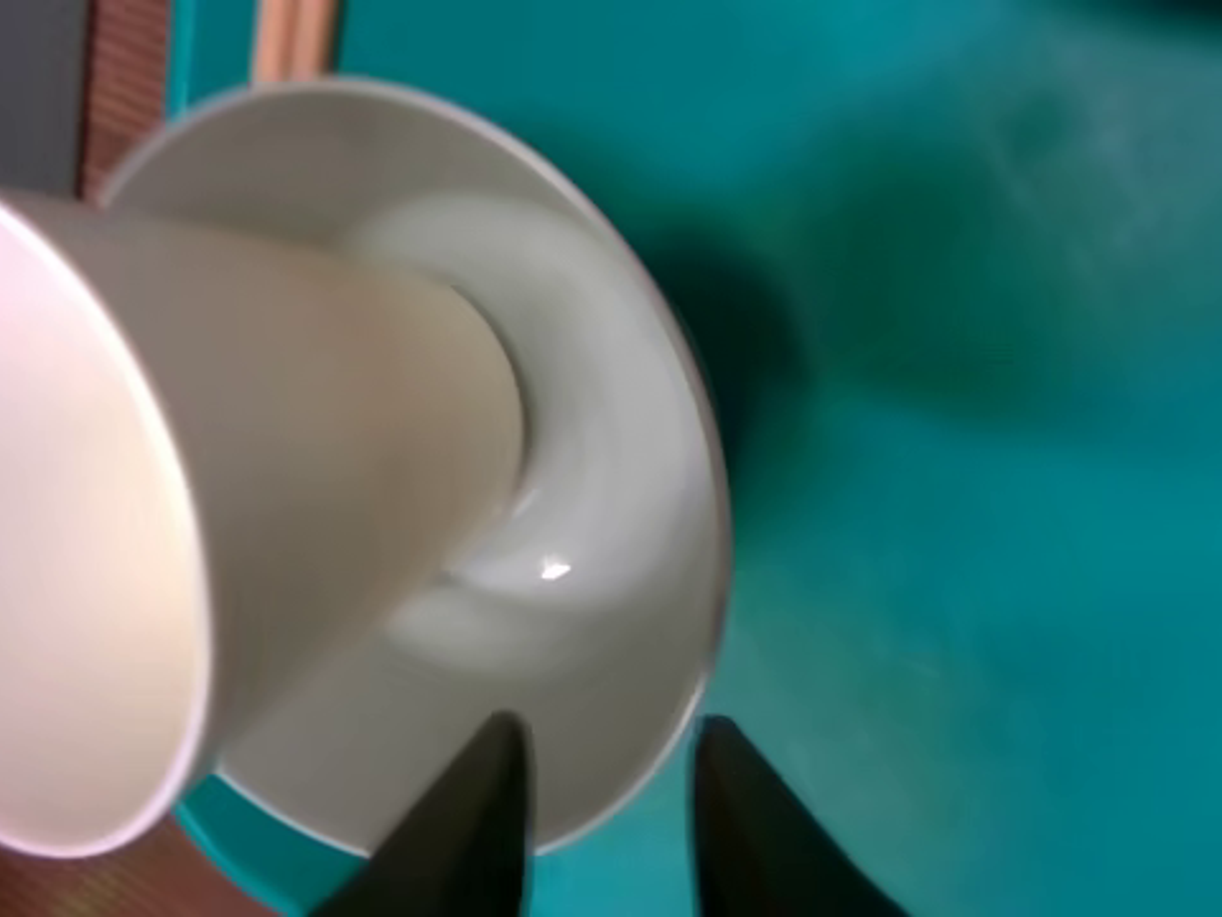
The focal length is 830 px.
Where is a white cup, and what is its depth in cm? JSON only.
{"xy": [164, 424], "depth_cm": 7.3}
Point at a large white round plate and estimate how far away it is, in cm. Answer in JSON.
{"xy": [566, 627], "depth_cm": 15.6}
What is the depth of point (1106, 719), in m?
0.141
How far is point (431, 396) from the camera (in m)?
0.117
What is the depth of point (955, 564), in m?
0.143
